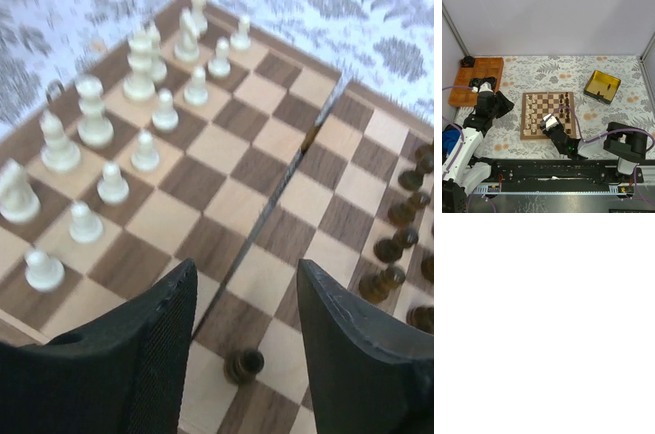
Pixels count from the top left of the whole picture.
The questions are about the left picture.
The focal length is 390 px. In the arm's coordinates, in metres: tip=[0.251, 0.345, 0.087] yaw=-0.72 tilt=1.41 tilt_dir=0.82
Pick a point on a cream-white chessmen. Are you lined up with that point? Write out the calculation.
Cream-white chessmen: at (93, 108)
Spot straight below the gripper: (224, 311)
Offset right in the picture ≈ -0.077 m
Offset up in the picture ≈ 0.092 m
Picture right, in the arm's axes = (cos(yaw), sin(yaw)) = (cos(-0.72), sin(-0.72)) = (0.752, -0.659)
Picture up, in the arm's axes = (-sin(yaw), cos(yaw)) = (0.659, 0.752)
Move = offset right × picture right + offset up × picture up = -0.077 × (0.752, -0.659) + 0.092 × (0.659, 0.752) = (0.003, 0.120) m
New position = tip + move = (0.251, 0.345) + (0.003, 0.120) = (0.254, 0.465) m
Distance to move = √(0.003² + 0.120²) = 0.120 m
Lined up (within 0.02 m)? 0.120 ≥ 0.02, so no
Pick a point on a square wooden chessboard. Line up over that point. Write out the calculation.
Square wooden chessboard: at (238, 204)
Spot straight below the gripper: (224, 311)
Offset right in the picture ≈ 0.005 m
Offset up in the picture ≈ 0.063 m
Picture right, in the arm's axes = (cos(yaw), sin(yaw)) = (cos(-0.72), sin(-0.72)) = (0.752, -0.659)
Picture up, in the arm's axes = (-sin(yaw), cos(yaw)) = (0.659, 0.752)
Move = offset right × picture right + offset up × picture up = 0.005 × (0.752, -0.659) + 0.063 × (0.659, 0.752) = (0.045, 0.044) m
New position = tip + move = (0.251, 0.345) + (0.045, 0.044) = (0.296, 0.389) m
Distance to move = √(0.045² + 0.044²) = 0.063 m
Lined up already (within 0.02 m)? 0.063 ≥ 0.02, so no
